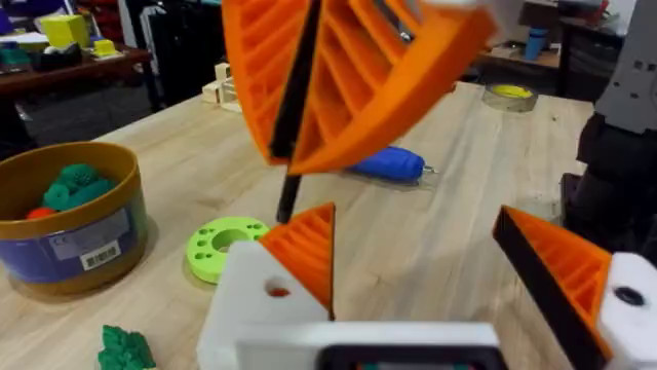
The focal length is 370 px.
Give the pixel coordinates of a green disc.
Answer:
(221,247)

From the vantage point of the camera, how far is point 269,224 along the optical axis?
1.457 ft

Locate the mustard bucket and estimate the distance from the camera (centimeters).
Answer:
(62,220), 29.8 centimeters

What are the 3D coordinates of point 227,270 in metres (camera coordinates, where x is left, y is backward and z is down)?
(0.032, -0.123, 0.027)

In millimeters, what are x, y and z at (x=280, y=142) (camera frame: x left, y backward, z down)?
(15, -128, -16)

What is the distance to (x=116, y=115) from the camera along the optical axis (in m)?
2.672

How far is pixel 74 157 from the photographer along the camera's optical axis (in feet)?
1.316

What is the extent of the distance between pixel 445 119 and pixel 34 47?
1420 millimetres

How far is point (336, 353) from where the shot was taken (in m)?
0.092

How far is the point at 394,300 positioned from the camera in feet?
1.167

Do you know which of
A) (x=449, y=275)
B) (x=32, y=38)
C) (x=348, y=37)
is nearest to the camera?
(x=348, y=37)

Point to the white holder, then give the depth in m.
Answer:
(258, 309), 0.120 m

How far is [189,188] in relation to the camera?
0.506m

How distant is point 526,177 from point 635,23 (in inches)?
10.51

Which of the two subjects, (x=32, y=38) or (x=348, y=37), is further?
(x=32, y=38)

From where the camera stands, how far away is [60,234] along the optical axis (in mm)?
302

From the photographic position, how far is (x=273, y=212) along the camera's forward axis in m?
0.465

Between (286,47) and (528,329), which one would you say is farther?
(528,329)

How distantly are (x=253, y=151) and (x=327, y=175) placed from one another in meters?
0.138

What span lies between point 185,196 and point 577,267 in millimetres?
444
